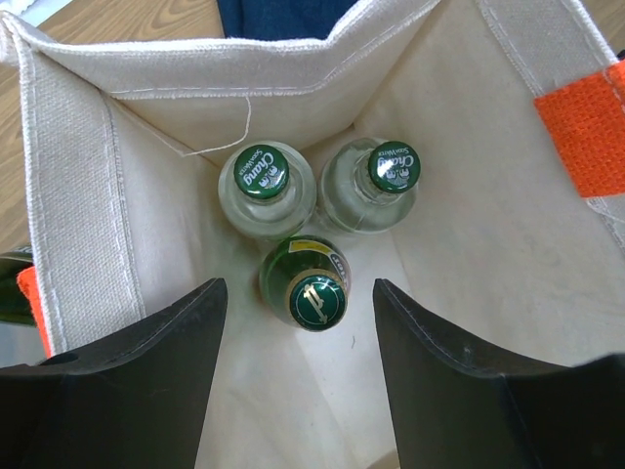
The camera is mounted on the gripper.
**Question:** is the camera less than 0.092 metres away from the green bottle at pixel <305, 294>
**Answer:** no

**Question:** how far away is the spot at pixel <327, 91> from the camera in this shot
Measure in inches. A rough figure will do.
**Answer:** 6 inches

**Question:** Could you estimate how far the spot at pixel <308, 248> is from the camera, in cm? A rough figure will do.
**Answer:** 24 centimetres

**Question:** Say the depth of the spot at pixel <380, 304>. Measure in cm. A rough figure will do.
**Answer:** 13 centimetres

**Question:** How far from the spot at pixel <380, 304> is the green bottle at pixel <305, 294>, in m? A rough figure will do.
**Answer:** 0.04 metres

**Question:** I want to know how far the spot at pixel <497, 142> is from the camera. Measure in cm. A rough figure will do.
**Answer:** 16 centimetres

